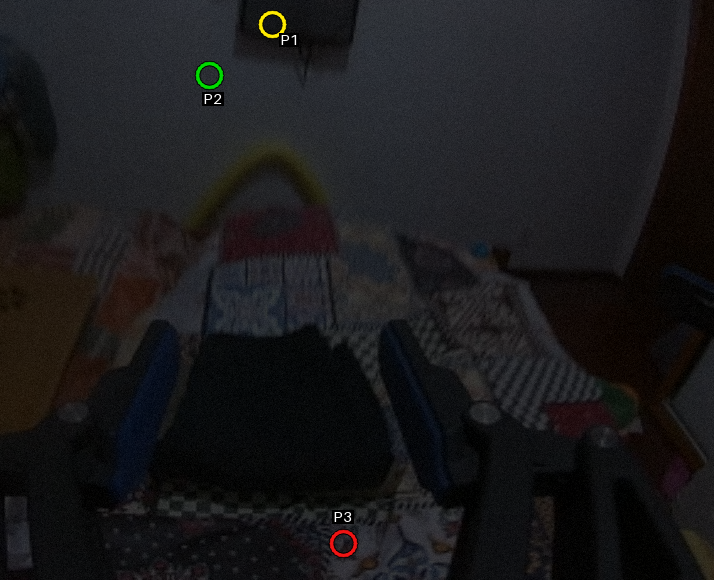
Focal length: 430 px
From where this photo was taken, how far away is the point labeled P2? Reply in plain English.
Maybe 1.29 meters.
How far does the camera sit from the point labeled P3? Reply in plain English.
It's 0.40 meters away.
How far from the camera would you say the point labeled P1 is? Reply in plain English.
1.19 meters.
